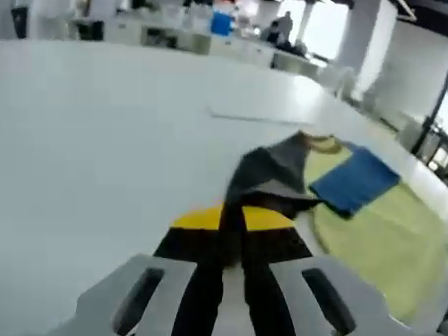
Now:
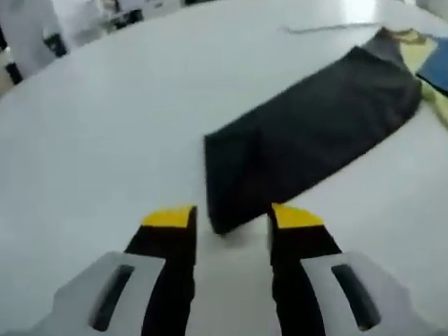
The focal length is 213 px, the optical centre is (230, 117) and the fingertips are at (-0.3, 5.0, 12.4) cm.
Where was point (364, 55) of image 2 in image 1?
[265, 157]
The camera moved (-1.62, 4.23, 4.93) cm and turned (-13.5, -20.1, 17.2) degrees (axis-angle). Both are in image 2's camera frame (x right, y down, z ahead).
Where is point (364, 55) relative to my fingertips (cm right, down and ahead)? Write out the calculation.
In image 1: (265, 157)
Lens distortion: too large to triangulate
Depth by eye ≈ 24.9 cm
Right of the camera ≈ 19.1 cm
Down from the camera ≈ -8.8 cm
Offset = (right, down, depth) - fingertips = (19.1, -8.8, 24.9) - (-0.3, 5.0, 12.4) = (19.4, -13.8, 12.5) cm
Would closing now pinch that exact spot? no
